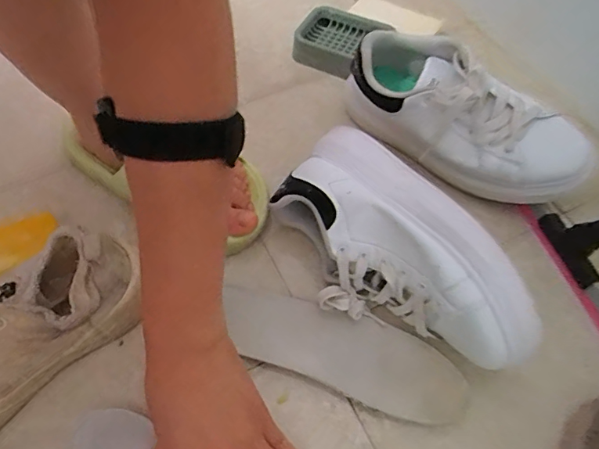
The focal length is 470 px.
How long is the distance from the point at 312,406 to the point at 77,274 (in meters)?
0.225

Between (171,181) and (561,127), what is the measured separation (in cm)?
40.1

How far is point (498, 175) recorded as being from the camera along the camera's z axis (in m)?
0.474

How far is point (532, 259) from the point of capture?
1.584 ft

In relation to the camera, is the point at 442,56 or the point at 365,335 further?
the point at 442,56

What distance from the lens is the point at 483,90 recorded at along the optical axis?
1.509 feet

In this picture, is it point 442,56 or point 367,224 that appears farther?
point 442,56

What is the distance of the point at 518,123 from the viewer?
466 millimetres

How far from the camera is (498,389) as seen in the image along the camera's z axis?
1.365 feet

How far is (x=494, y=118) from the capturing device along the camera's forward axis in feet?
1.525

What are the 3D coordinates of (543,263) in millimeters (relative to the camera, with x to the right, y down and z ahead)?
(242, 39, 479)

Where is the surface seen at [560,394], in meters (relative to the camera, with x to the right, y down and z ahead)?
(0.223, 0.146, 0.414)

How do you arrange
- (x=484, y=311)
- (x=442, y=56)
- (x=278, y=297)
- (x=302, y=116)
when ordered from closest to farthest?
(x=484, y=311), (x=278, y=297), (x=442, y=56), (x=302, y=116)

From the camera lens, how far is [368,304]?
0.445m

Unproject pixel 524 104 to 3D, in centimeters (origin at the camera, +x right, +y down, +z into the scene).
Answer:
(21.7, -11.6, 46.5)

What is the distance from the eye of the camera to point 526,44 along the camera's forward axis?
1.857 feet

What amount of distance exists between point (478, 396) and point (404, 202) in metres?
0.180

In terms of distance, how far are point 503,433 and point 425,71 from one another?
1.159 ft

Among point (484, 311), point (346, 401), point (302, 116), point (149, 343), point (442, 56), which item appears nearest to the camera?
point (149, 343)

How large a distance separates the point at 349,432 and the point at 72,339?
240 mm

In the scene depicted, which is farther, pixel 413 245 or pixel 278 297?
pixel 278 297

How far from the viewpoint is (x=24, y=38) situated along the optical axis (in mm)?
316

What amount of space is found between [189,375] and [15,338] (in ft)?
0.518
